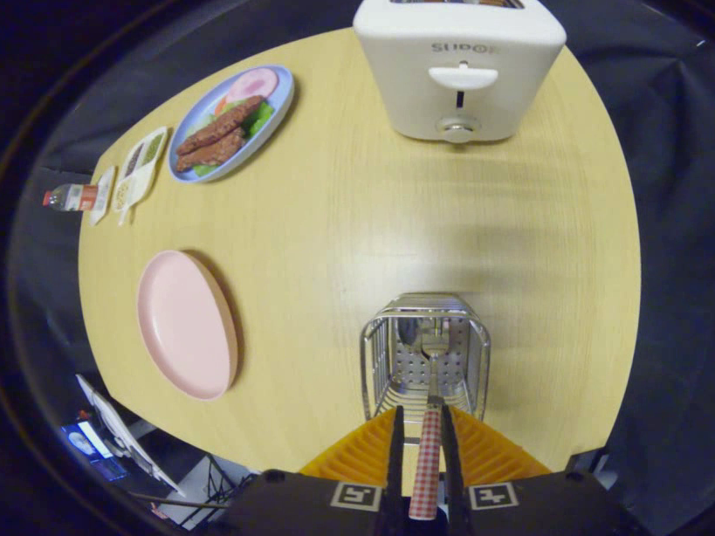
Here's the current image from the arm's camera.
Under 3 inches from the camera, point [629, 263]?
No.
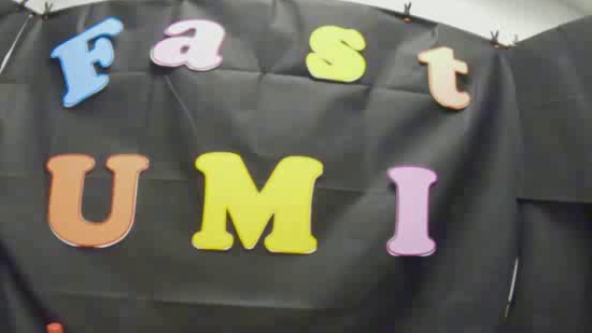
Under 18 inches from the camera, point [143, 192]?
No.
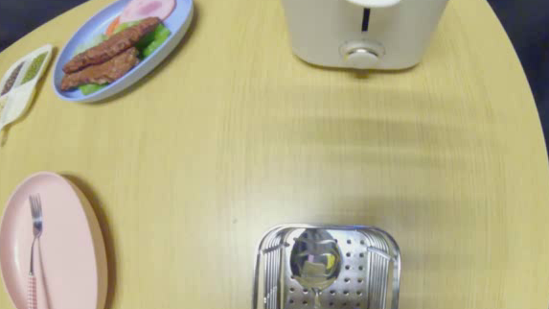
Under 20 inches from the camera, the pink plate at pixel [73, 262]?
Yes.
